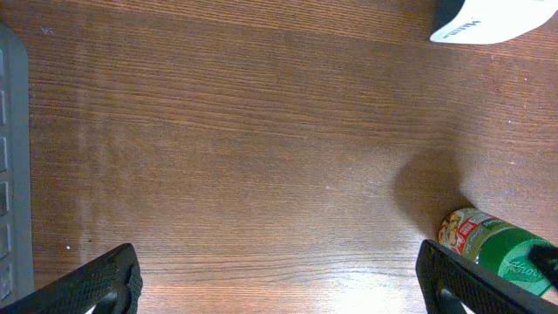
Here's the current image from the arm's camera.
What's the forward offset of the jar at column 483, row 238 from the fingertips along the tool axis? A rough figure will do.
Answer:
15 centimetres
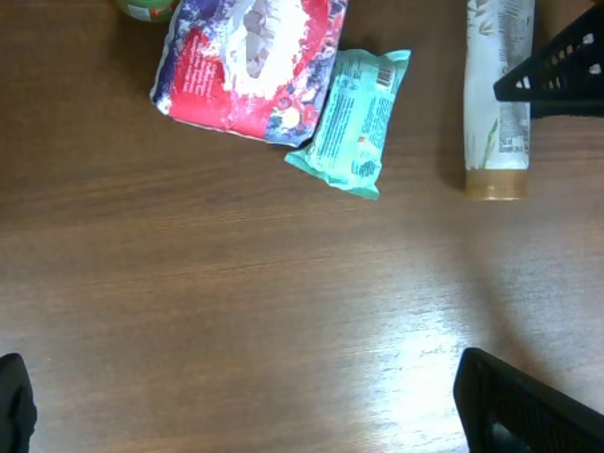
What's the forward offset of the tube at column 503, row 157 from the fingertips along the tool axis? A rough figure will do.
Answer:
28 centimetres
